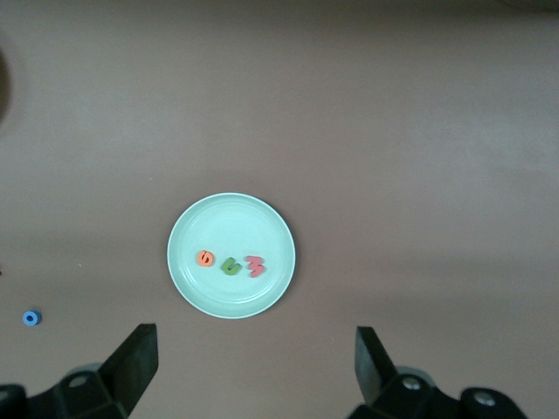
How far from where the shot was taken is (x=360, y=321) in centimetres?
54.9

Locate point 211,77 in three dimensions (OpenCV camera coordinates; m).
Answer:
(-0.108, -0.206, 0.520)

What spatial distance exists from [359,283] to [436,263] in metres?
0.13

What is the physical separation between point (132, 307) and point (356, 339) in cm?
51.2

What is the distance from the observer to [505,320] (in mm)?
542

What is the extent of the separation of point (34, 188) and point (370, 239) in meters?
0.55

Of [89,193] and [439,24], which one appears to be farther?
[89,193]

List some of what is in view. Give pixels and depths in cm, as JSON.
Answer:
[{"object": "green plate", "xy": [232, 301], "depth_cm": 54.5}]

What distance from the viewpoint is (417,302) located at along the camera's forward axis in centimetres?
54.3

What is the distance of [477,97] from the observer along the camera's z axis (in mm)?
511

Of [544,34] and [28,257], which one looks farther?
[28,257]

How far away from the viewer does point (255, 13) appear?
509 millimetres

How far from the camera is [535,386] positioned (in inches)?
21.68

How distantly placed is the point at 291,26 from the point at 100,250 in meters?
0.47

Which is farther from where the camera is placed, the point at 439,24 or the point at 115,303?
the point at 115,303

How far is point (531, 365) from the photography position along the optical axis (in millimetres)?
548

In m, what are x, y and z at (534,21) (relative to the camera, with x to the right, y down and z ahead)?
(0.375, -0.282, 0.499)

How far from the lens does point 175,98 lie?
0.52m
